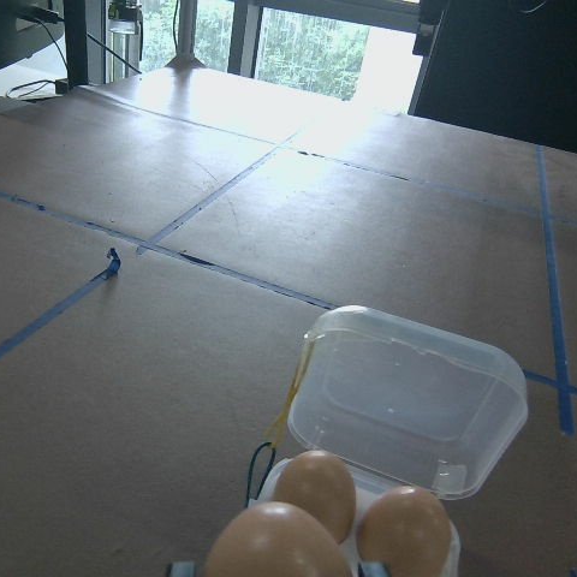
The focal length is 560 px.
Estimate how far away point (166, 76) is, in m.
1.207
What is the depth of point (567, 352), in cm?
49.9
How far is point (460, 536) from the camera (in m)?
0.325
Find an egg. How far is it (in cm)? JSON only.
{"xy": [404, 529], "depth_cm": 25.5}
